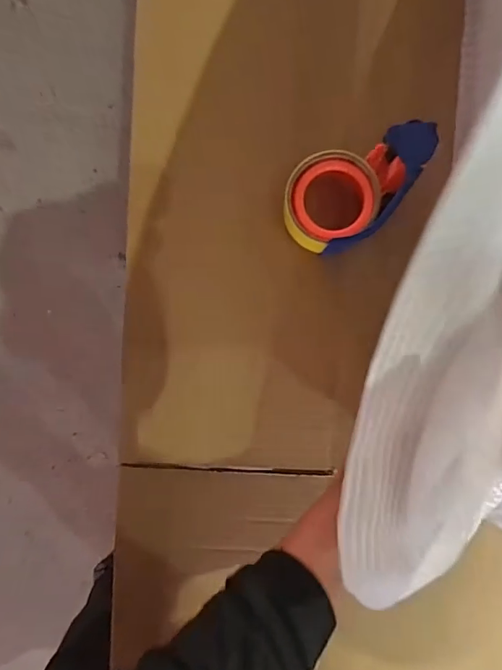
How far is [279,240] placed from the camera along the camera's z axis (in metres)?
0.45

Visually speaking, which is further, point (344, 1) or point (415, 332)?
point (344, 1)

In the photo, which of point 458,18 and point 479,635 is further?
point 479,635

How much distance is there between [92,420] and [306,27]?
709 mm

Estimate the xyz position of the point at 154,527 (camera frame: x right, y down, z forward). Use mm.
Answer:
(-95, 189, 448)

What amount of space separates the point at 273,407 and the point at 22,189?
67.7 cm

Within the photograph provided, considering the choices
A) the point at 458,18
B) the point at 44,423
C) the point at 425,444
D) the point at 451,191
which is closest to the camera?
the point at 451,191

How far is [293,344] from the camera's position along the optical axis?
1.509 ft

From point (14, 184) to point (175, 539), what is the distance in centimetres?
71.5

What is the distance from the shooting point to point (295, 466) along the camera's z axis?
45.9 centimetres

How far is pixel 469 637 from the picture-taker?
1.623ft

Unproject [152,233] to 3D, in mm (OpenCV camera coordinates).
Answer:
(-94, -97, 437)

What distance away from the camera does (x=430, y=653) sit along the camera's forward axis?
0.49 meters

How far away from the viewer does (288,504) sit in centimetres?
45.4

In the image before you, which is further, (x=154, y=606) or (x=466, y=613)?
(x=466, y=613)

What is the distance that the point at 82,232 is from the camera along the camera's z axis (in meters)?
0.81

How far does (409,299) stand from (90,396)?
69.9 cm

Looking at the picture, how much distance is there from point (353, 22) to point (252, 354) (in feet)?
1.13

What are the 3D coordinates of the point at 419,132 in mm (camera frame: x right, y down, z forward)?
(145, -175, 392)

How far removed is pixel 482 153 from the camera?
0.28 meters

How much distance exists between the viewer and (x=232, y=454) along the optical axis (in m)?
0.45

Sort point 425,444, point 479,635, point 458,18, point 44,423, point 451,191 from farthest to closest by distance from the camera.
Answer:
point 44,423
point 479,635
point 458,18
point 425,444
point 451,191

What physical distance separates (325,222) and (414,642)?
0.46 m
